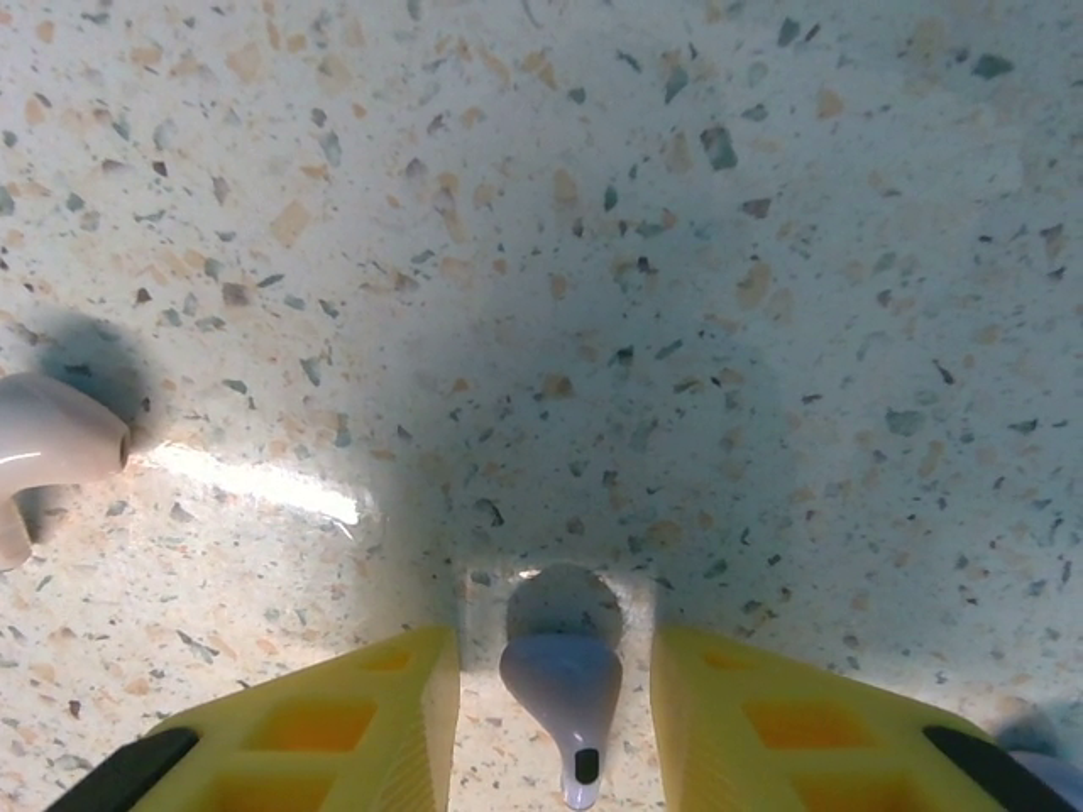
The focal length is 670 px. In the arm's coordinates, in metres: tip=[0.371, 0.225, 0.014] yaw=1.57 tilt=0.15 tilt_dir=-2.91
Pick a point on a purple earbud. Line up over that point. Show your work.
Purple earbud: at (564, 674)
Spot straight below the gripper: (553, 658)
Offset right in the picture ≈ 0.001 m
Offset up in the picture ≈ 0.004 m
Picture right, in the arm's axes = (cos(yaw), sin(yaw)) = (cos(1.57), sin(1.57)) = (0.001, 1.000)
Picture up, in the arm's axes = (-sin(yaw), cos(yaw)) = (-1.000, 0.001)
Move = offset right × picture right + offset up × picture up = 0.001 × (0.001, 1.000) + 0.004 × (-1.000, 0.001) = (-0.004, 0.001) m
Target = tip + move = (0.371, 0.225) + (-0.004, 0.001) = (0.367, 0.226) m
Length of the move = √((-0.004)² + 0.001²) = 0.004 m
Lined up already (within 0.02 m)? 0.004 < 0.02, so yes
